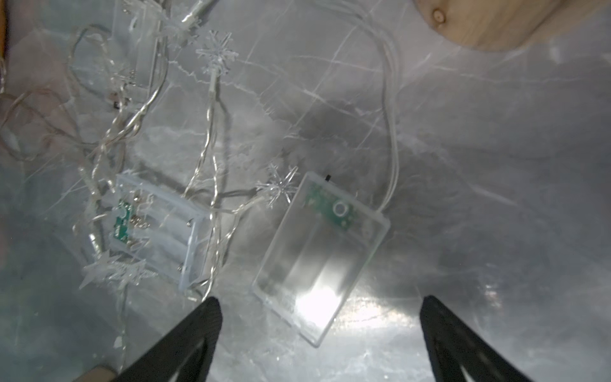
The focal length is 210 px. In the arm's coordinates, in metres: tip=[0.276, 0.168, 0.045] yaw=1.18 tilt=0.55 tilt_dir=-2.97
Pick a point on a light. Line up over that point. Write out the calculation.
Light: pixel (210, 132)
Going straight down, the gripper lands at: (335, 275)
Gap right in the image ≈ -0.091 m
Gap up in the image ≈ 0.087 m
Image right, in the arm's axes = (cos(yaw), sin(yaw)) = (cos(1.18), sin(1.18)) = (0.381, 0.925)
Image up, in the arm's axes = (-sin(yaw), cos(yaw)) = (-0.925, 0.381)
Move = gap right * image right + gap up * image up = -0.091 * (0.381, 0.925) + 0.087 * (-0.925, 0.381) = (-0.115, -0.051) m
Target = tip + move = (0.276, 0.168) + (-0.115, -0.051) = (0.161, 0.117) m
Length of the move = sqrt((-0.115)^2 + (-0.051)^2) = 0.126 m
Lined up already (within 0.02 m)? 0.126 >= 0.02, so no
